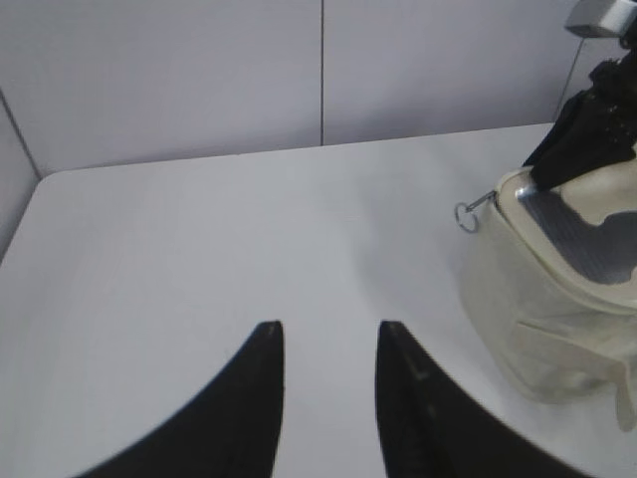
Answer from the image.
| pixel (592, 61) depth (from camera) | 737 mm |
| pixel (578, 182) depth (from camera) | 416 mm |
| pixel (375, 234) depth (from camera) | 572 mm |
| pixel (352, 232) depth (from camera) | 575 mm |
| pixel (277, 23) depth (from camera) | 605 mm |
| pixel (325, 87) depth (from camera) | 674 mm |
